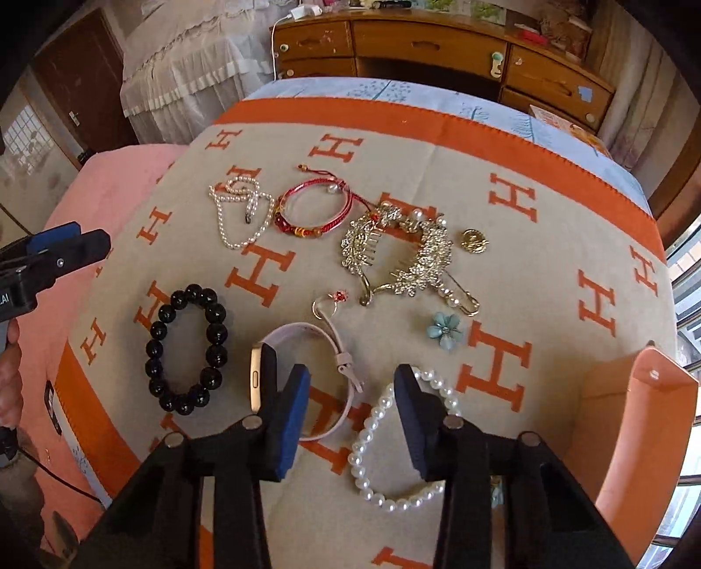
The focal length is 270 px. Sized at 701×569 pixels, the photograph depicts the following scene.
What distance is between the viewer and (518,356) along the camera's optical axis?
14.2 centimetres

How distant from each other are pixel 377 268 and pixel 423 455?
4.98 inches

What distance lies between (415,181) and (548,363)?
0.567ft

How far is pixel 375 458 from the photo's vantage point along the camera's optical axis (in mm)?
131

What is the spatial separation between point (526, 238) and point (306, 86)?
39.1cm

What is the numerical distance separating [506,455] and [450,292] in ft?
0.370

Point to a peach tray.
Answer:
[631, 438]

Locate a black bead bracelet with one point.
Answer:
[186, 348]

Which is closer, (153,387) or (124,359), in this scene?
(153,387)

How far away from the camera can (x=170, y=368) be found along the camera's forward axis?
0.543 ft

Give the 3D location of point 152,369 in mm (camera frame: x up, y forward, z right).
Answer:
(-50, 155, -148)

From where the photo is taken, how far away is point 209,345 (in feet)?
0.555

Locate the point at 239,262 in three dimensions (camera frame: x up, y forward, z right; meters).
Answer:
(0.030, 0.193, -0.086)

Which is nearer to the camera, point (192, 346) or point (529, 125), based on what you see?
point (192, 346)

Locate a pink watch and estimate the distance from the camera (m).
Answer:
[256,378], 0.134 m

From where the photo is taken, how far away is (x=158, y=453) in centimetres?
5.7

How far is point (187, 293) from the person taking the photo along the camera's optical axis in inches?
6.94

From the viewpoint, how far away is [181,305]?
17.8 cm

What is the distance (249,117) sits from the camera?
0.295m

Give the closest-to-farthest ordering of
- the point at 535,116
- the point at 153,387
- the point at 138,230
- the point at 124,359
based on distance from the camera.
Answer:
the point at 153,387 < the point at 124,359 < the point at 138,230 < the point at 535,116

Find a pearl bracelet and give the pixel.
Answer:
[403,442]
